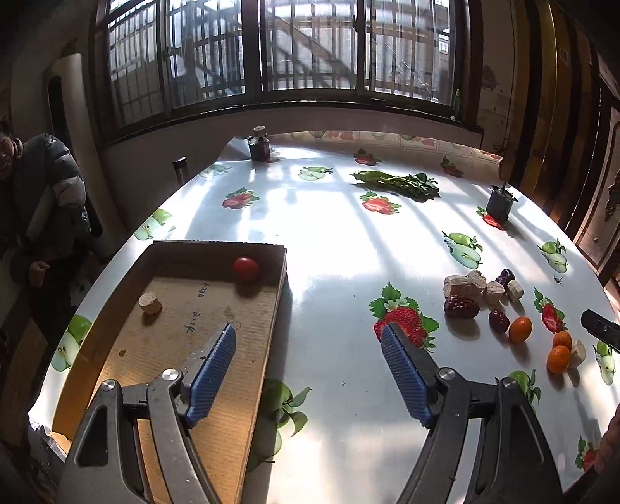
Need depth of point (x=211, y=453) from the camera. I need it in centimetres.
13.4 cm

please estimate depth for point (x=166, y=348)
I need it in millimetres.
204 mm

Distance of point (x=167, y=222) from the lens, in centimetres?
37.9 cm

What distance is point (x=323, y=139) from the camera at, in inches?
25.0 in

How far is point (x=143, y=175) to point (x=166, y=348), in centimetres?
171.1 cm

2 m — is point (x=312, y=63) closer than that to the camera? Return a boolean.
True

